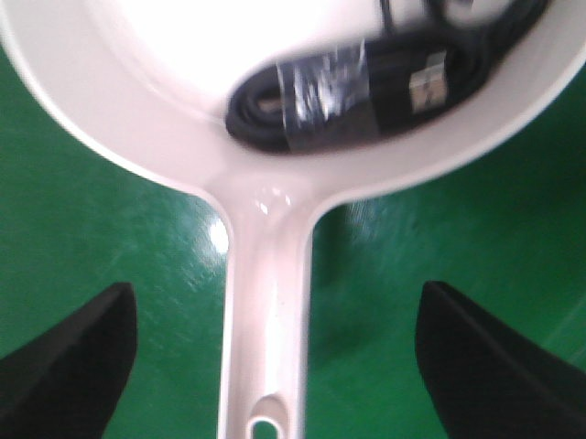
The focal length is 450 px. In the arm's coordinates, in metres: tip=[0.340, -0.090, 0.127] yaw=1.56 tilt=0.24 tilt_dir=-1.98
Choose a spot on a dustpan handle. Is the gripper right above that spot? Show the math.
Dustpan handle: pixel (266, 311)
Going straight down, the gripper lands at: (301, 261)
Error right in the picture ≈ -0.011 m
Error up in the picture ≈ -0.020 m
Picture right, in the arm's axes = (cos(yaw), sin(yaw)) = (cos(1.56), sin(1.56)) = (0.011, 1.000)
Picture up, in the arm's axes = (-sin(yaw), cos(yaw)) = (-1.000, 0.011)
Move = error right × picture right + error up × picture up = -0.011 × (0.011, 1.000) + (-0.020) × (-1.000, 0.011) = (0.020, -0.011) m
New position = tip + move = (0.340, -0.090) + (0.020, -0.011) = (0.360, -0.101) m
Distance to move = √(0.020² + (-0.011)²) = 0.023 m
Lined up (within 0.02 m)? 0.023 ≥ 0.02, so no
